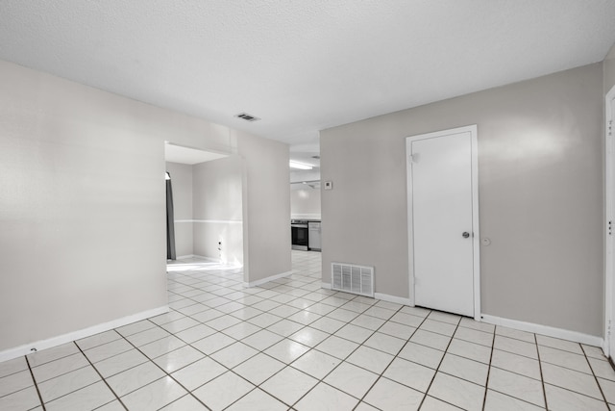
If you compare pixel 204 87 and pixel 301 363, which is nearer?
pixel 301 363

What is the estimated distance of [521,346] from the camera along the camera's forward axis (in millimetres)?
2566

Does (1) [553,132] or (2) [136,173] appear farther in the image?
(2) [136,173]

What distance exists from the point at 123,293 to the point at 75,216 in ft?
3.40

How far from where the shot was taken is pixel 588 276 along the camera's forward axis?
8.54 ft

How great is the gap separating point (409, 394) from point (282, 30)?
114 inches

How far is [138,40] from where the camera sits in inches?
85.4

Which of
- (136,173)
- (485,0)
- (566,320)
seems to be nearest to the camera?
(485,0)

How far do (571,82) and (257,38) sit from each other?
123 inches

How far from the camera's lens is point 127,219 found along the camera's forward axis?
325 cm

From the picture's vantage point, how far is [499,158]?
3.05 meters

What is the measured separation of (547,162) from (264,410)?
3.51m

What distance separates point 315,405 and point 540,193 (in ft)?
9.91

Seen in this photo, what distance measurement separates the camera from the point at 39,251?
104 inches

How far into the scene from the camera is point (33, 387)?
2.06 m

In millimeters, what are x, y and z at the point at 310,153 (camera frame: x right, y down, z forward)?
(84, -1295, 6609)

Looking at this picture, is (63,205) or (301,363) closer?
(301,363)

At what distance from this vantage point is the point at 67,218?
2807 millimetres

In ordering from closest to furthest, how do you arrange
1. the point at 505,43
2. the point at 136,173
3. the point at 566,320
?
the point at 505,43 < the point at 566,320 < the point at 136,173

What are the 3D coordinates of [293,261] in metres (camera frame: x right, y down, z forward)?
(-0.37, 1.49, 7.09)

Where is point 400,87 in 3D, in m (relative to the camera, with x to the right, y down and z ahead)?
(1.07, -1.36, 3.05)

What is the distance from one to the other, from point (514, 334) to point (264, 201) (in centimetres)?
401

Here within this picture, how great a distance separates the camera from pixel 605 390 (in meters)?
1.94
